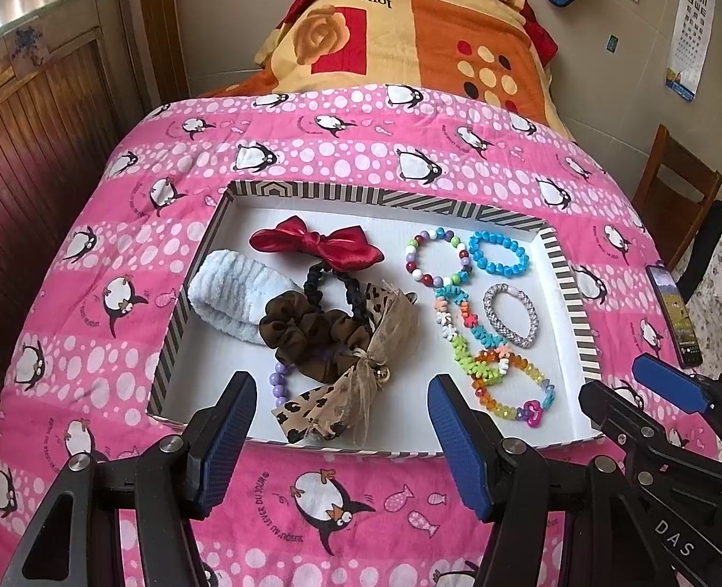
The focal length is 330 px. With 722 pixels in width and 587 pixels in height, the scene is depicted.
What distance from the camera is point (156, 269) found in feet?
0.866

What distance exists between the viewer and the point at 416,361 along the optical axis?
0.817 feet

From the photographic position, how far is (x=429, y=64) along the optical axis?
441mm

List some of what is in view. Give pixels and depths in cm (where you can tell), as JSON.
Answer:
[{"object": "purple bead bracelet", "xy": [279, 385]}, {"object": "white headband", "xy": [231, 299], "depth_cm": 22.1}, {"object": "leopard bow", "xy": [345, 390], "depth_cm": 19.7}, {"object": "shallow striped tray", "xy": [569, 293], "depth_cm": 27.3}, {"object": "brown scrunchie", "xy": [310, 334], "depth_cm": 21.1}, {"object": "red bow", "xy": [315, 243], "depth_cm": 27.2}]

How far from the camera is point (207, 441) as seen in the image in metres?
0.075

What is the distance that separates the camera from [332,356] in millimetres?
223

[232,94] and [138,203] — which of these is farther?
[232,94]

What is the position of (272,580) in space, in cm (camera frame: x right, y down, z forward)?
(-5.3, 18.3, 14.9)

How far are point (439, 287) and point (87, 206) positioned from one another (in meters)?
0.410

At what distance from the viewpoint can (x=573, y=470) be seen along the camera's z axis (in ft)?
0.227

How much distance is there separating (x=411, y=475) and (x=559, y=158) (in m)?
0.489

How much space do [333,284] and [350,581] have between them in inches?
9.06

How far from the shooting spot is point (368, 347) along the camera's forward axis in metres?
0.224

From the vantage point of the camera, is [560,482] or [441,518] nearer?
[560,482]

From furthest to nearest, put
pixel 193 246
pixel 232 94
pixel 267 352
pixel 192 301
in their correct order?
pixel 232 94
pixel 193 246
pixel 267 352
pixel 192 301

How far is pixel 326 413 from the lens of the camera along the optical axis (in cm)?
18.4

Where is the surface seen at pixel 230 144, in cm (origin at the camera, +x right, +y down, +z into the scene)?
(-16.1, -18.9, 36.8)

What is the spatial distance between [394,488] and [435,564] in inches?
2.59
